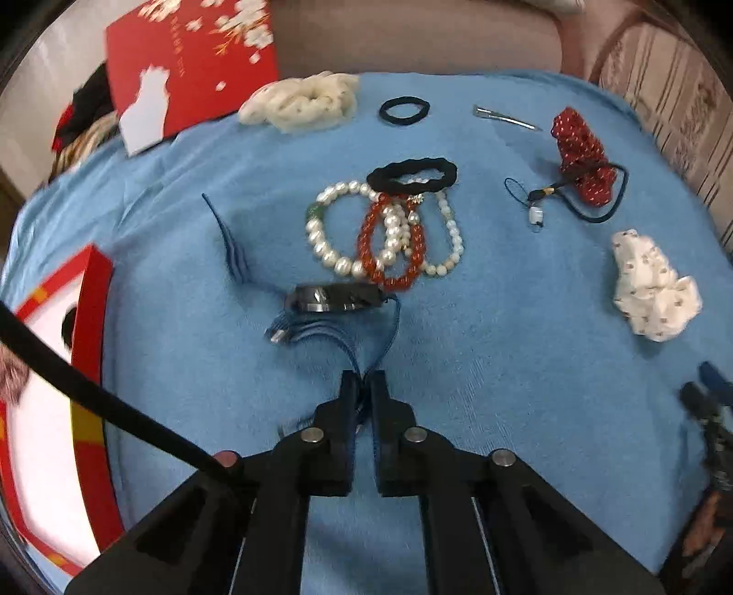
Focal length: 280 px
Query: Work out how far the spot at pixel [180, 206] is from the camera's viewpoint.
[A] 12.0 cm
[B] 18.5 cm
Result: [B]
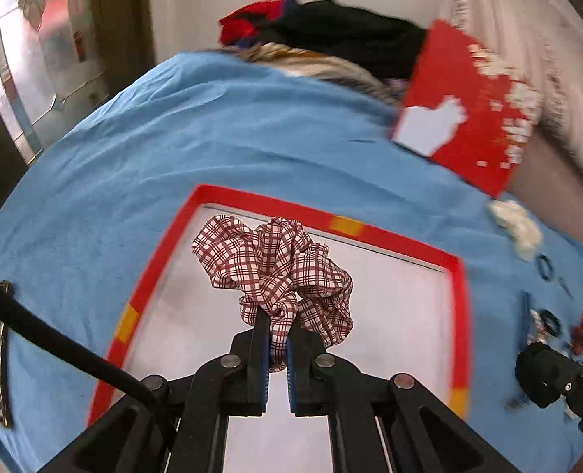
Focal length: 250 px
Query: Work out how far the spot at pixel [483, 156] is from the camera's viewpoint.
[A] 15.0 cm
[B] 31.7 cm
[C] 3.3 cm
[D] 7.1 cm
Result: [B]
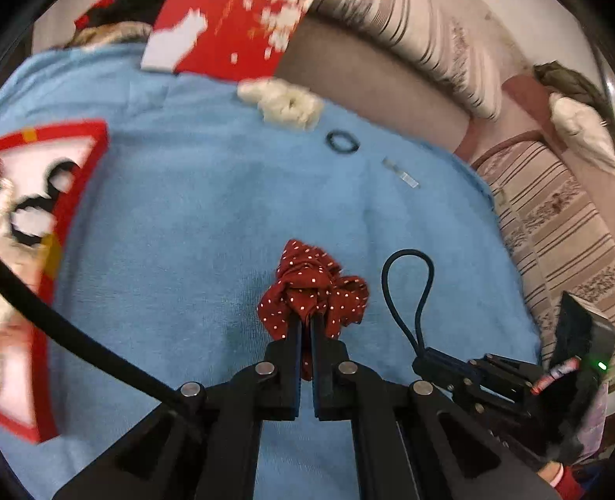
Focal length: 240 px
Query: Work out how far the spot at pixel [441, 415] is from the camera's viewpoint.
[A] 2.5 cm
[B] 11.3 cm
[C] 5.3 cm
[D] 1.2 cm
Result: [C]
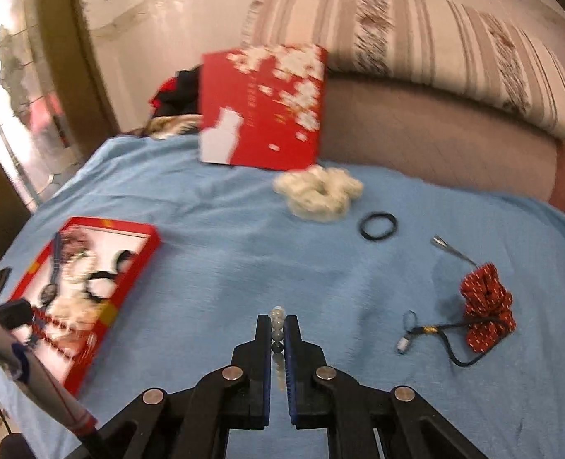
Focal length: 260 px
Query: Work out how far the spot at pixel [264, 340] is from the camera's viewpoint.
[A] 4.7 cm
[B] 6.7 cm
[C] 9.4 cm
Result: [C]
